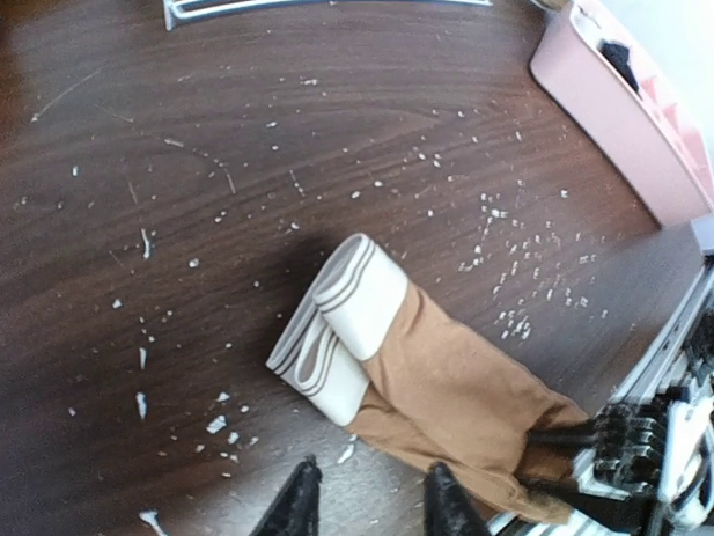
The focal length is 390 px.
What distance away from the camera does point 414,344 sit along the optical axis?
194mm

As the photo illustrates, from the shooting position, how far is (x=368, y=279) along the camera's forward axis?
17.7 cm

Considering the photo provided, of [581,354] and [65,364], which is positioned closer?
[65,364]

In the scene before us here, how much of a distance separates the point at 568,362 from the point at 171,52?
36.7 centimetres

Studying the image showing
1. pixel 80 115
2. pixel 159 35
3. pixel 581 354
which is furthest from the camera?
pixel 581 354

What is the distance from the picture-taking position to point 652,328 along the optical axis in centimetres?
33.3

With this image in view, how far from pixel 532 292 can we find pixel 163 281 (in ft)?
0.81

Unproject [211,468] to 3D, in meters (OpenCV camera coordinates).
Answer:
(-0.070, 0.094, 0.160)

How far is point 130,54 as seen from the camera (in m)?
0.20

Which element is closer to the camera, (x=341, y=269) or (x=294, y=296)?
(x=341, y=269)

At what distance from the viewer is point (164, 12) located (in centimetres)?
22.4

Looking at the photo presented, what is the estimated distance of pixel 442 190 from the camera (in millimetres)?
264

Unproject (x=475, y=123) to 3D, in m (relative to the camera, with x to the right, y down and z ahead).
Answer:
(0.098, -0.122, 0.302)

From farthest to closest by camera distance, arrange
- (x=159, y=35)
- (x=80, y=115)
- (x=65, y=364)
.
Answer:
(x=159, y=35)
(x=80, y=115)
(x=65, y=364)

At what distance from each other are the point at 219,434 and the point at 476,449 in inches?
5.49

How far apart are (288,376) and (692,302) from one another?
54.7cm

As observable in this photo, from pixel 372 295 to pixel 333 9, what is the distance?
0.26 meters

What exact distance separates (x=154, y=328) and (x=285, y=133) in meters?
0.14

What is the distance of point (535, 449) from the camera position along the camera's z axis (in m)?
0.22

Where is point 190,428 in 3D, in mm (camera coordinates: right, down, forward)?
(-79, 75, 162)

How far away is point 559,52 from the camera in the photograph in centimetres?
33.4

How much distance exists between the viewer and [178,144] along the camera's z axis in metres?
0.20

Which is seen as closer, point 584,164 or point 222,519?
point 222,519
